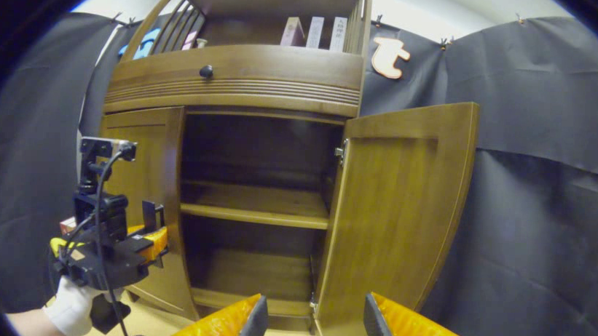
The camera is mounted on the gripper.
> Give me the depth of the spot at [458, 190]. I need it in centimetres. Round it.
13 cm
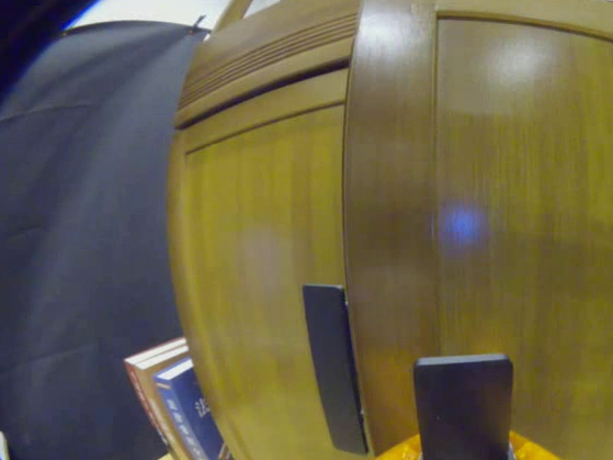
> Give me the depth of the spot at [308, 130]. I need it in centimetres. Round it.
27 cm
